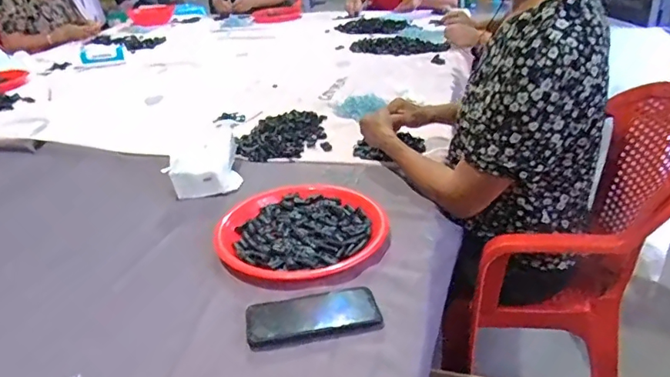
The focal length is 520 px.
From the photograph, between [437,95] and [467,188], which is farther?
[437,95]

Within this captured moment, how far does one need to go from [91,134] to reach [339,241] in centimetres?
86.1

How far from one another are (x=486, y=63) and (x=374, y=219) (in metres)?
0.303

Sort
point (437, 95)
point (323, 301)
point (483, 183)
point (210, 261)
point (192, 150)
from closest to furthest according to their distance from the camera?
1. point (323, 301)
2. point (210, 261)
3. point (483, 183)
4. point (192, 150)
5. point (437, 95)

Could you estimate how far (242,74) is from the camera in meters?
1.761

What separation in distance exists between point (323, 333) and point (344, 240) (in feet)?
0.617

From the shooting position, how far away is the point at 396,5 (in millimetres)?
2662

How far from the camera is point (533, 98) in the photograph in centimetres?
70.2

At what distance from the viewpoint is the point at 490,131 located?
2.496 ft

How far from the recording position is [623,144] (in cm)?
106.0

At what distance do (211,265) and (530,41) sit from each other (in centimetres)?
54.7

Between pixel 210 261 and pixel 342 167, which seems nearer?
pixel 210 261

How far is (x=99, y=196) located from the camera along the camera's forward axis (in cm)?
96.6

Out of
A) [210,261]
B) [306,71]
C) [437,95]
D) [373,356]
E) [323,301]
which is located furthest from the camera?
[306,71]

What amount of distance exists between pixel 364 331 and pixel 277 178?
0.497 m

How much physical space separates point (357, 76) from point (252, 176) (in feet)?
2.279

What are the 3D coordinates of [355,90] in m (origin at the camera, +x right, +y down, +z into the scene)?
(0.062, -0.296, 1.558)

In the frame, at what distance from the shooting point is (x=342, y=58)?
6.087ft

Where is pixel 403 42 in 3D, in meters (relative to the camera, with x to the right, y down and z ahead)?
(0.255, -0.546, 1.933)

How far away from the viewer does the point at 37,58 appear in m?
2.125

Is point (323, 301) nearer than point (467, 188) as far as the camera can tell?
Yes

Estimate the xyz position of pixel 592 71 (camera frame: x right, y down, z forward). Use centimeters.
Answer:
(35.7, -16.2, 71.6)

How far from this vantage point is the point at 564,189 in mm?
836
